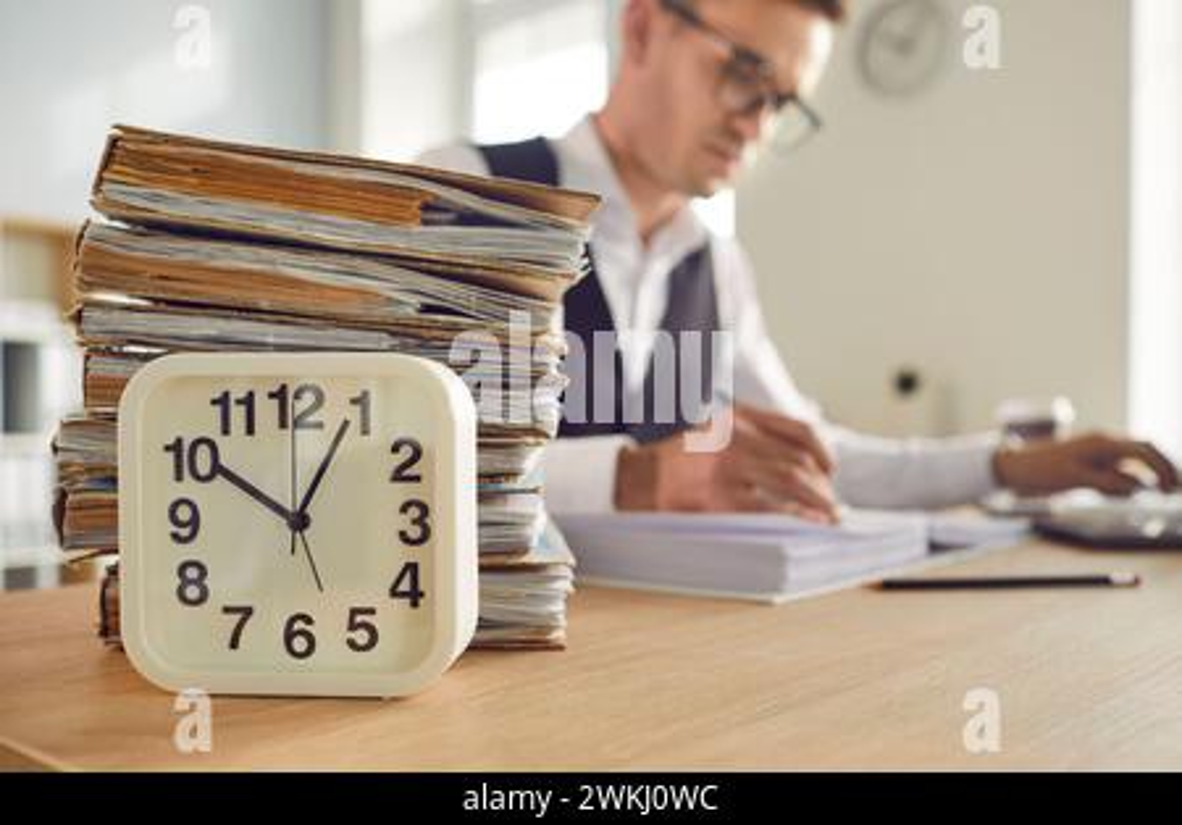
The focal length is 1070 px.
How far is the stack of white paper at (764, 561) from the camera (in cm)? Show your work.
Opposite edges: (574, 557), (929, 554)
Real size across the line of sight ≈ 24.6 cm
Apparent size = √((929 - 574)² + (557 - 554)²) = 355 px
Distance from the camera = focal length × real size / apparent size = 1070 × 24.6 / 355 = 74.1 cm
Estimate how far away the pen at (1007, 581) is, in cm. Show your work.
Opposite edges: (874, 584), (1141, 579)
Real size across the line of sight ≈ 18.4 cm
Apparent size = √((1141 - 874)² + (584 - 579)²) = 267 px
Distance from the camera = focal length × real size / apparent size = 1070 × 18.4 / 267 = 73.7 cm
